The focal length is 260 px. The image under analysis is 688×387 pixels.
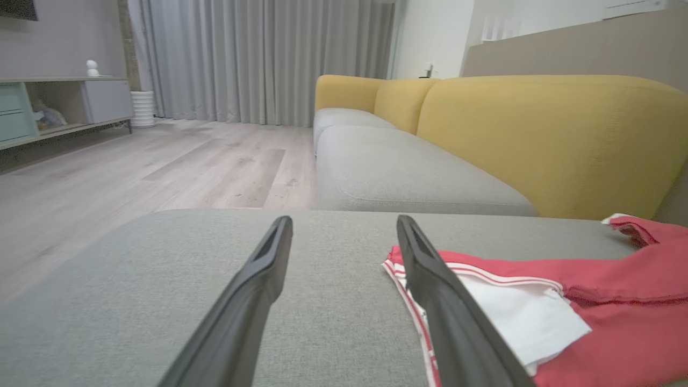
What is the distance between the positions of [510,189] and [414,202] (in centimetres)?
32.7

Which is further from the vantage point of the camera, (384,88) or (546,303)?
(384,88)

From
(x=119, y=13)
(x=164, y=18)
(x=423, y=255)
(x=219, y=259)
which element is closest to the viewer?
(x=423, y=255)

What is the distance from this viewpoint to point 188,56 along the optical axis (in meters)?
3.092

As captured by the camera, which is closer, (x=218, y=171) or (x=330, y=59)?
(x=218, y=171)

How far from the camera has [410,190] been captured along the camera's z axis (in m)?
0.648

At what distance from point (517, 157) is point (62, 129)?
103.90 inches

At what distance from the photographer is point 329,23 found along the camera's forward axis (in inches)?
123.72

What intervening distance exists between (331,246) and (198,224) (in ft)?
0.666

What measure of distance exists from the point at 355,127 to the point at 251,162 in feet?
2.782

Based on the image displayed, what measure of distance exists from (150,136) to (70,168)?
960 millimetres

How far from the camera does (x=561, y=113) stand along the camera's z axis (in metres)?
0.675

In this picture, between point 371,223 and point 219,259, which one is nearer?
point 219,259

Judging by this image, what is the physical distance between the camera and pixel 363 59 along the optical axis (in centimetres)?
335.3

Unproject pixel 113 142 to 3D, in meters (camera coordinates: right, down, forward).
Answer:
(-1.877, -0.508, 2.077)

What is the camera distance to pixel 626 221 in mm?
399

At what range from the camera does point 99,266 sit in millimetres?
287

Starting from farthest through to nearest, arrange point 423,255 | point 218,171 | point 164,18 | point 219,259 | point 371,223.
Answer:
point 164,18 → point 218,171 → point 371,223 → point 219,259 → point 423,255

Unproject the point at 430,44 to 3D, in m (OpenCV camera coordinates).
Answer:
(0.733, -1.352, 2.181)

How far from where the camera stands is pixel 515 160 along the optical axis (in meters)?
0.820

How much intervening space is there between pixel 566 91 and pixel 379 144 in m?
0.589

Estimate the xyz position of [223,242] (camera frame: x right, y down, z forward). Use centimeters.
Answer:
(-15.3, 4.8, 33.4)

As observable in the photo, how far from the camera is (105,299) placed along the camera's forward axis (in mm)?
241
